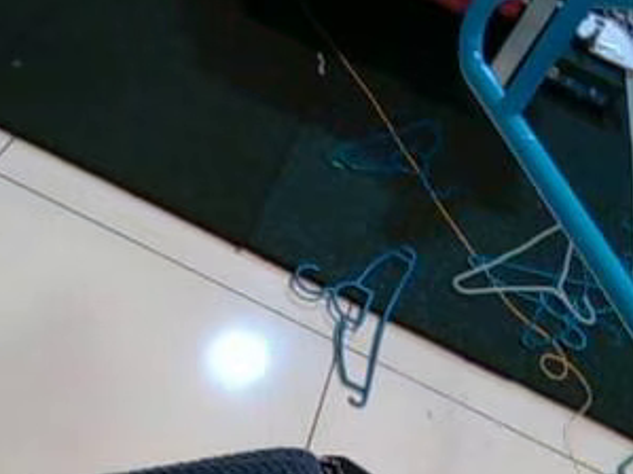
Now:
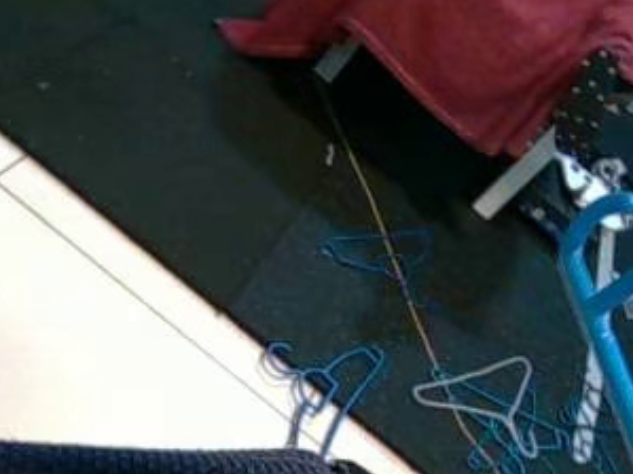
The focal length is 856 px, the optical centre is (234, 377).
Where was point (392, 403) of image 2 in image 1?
[433, 299]
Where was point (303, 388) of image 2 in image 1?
[339, 304]
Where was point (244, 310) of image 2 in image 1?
[263, 240]
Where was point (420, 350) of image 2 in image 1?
[452, 240]
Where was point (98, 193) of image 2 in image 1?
[93, 157]
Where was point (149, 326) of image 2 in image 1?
[171, 277]
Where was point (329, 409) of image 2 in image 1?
[369, 319]
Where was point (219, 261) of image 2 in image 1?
[228, 197]
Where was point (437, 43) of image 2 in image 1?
out of view
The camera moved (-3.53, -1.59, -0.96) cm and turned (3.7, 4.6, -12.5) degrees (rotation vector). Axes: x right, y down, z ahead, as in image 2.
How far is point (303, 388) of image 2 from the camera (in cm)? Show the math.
In image 1: (339, 304)
Lens distortion: small
Without the rotation = (339, 304) rotated by (-3.7, -4.6, 12.5) degrees = (277, 376)
Shift in x = 277 - 303 = -26 px
Pixels from centre = 277 - 234 = 43 px
Depth = (focal length * move right - pixels from centre * move ahead) / shift = (856 * (-3.53) - 43 * (-0.96)) / (-26) = (-3021.68 - (-41.28)) / (-26) = -2980.4 / (-26) = 114.6 cm
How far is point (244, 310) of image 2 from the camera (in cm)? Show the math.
In image 1: (263, 240)
Lens distortion: small
Without the rotation = (263, 240) rotated by (-3.7, -4.6, 12.5) degrees = (218, 298)
Shift in x = 218 - 244 = -26 px
Pixels from centre = 218 - 234 = -16 px
Depth = (focal length * move right - pixels from centre * move ahead) / shift = (856 * (-3.53) - (-16) * (-0.96)) / (-26) = (-3021.68 - 15.36) / (-26) = -3037.04 / (-26) = 116.8 cm
